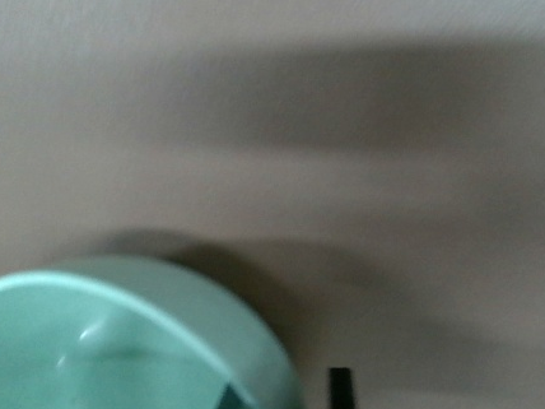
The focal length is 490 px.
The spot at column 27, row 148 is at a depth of 8 in.
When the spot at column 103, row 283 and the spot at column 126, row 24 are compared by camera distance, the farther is the spot at column 126, row 24.
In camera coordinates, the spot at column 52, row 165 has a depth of 8 in.
